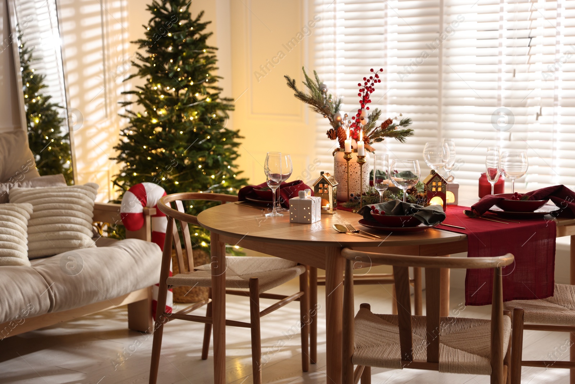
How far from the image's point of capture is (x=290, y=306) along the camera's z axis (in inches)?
137

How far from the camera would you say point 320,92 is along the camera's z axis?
226 centimetres

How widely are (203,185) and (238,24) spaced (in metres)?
1.49

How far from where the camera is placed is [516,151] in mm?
2205

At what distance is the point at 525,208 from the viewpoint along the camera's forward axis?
1.91 m

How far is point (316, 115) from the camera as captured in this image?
4.07 meters

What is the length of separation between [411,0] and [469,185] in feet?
4.04

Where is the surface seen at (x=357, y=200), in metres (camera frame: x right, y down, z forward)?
(0.27, 0.03, 2.26)

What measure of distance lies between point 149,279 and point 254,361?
0.99 metres

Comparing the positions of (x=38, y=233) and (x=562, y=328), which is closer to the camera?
(x=562, y=328)

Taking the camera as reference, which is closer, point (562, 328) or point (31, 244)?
point (562, 328)

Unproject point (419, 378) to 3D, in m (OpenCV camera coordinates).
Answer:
(0.57, 0.80, 2.48)

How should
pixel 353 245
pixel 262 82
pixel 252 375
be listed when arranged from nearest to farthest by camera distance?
pixel 353 245 < pixel 252 375 < pixel 262 82

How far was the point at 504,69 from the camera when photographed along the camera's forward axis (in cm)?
340

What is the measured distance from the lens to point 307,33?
13.2 ft

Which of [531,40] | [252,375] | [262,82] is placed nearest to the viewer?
[252,375]

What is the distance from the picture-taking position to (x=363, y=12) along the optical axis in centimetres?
380

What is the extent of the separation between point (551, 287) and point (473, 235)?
0.39m

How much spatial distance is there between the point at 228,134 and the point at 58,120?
3.51 feet

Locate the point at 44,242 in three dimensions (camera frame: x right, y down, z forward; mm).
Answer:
(-1199, 250, 2848)

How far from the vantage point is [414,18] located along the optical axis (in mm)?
3641

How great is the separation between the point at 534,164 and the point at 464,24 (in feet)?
3.07

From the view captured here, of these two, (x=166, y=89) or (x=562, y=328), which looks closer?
(x=562, y=328)
